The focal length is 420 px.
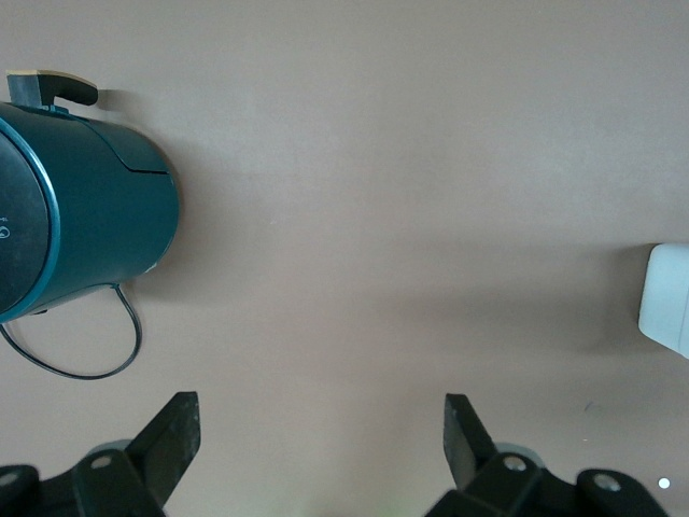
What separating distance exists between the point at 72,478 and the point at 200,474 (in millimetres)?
692

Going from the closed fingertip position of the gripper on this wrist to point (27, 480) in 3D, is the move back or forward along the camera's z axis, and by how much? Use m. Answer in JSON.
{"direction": "back", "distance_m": 0.067}

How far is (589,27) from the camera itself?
0.559 m

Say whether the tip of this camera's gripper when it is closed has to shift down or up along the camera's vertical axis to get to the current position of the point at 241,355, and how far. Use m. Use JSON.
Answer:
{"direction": "down", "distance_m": 0.084}

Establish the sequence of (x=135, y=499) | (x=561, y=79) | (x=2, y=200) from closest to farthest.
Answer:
(x=135, y=499), (x=2, y=200), (x=561, y=79)

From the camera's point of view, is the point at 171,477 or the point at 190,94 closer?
the point at 171,477

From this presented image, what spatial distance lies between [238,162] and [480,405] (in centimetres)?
52.7

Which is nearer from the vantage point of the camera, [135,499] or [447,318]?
[135,499]

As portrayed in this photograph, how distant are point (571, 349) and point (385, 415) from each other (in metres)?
0.305

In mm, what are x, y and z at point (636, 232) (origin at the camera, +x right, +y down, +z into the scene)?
(422, -45, 604)

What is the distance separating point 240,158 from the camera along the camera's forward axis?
0.604 metres

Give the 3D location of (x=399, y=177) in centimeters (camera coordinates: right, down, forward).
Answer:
(7.5, -12.4, 60.1)

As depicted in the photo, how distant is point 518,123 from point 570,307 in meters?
0.284

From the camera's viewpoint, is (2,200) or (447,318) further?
(447,318)

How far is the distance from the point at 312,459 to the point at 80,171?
21.15 inches

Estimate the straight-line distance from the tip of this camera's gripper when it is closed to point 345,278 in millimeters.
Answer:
467

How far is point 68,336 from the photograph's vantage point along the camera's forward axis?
0.658m

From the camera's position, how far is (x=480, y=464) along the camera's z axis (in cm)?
11.4

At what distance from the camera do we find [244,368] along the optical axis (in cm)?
66.0

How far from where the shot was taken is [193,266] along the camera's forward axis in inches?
24.94

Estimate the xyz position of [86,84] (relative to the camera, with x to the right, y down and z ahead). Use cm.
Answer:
(-34.8, -23.8, 55.1)

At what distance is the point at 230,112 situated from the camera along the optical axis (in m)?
0.593

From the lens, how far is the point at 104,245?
1.464 feet

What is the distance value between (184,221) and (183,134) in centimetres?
12.6

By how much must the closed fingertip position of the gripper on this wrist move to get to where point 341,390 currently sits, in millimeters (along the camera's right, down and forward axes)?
(1, 139, 497)

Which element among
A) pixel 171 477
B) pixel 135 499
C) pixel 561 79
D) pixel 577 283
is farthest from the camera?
pixel 577 283

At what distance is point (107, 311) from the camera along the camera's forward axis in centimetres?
64.9
